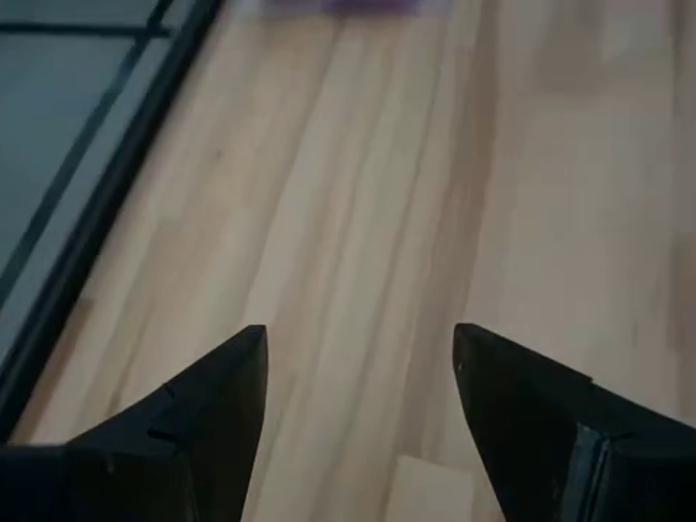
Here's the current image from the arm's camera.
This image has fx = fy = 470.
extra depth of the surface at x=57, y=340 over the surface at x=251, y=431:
23.2 cm
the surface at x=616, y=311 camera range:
28.3 cm
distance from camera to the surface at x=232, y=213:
34.9 cm
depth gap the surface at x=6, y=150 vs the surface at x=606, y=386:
137.2 cm
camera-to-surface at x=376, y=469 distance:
26.1 cm
